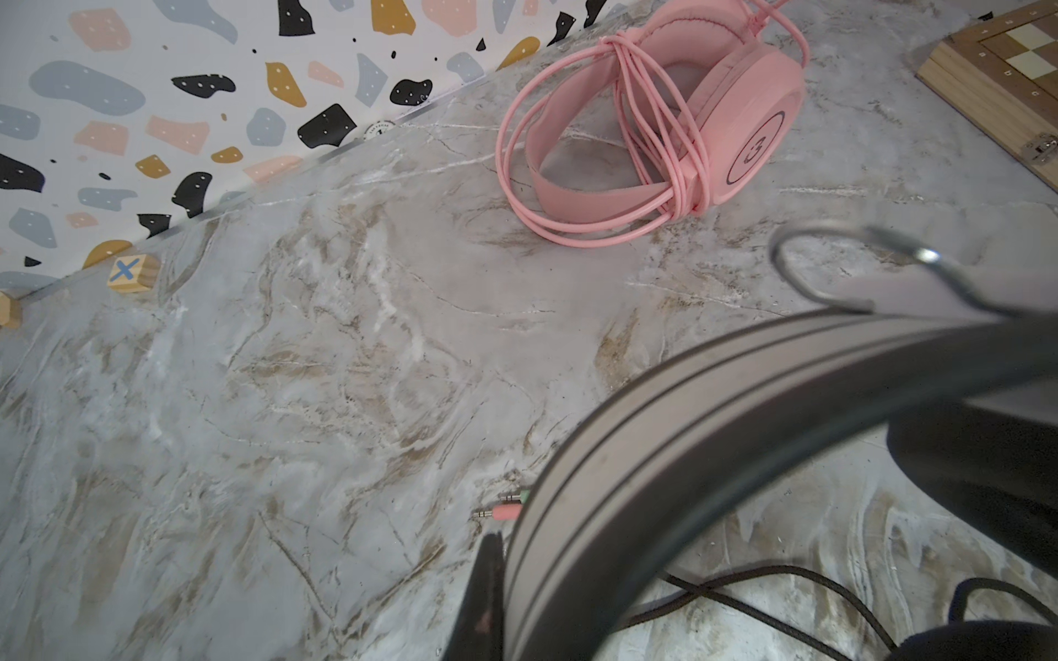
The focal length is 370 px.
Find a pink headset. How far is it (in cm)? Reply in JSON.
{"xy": [744, 114], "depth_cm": 24.4}
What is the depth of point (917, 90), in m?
0.347
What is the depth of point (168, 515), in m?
0.272
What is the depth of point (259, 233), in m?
0.361
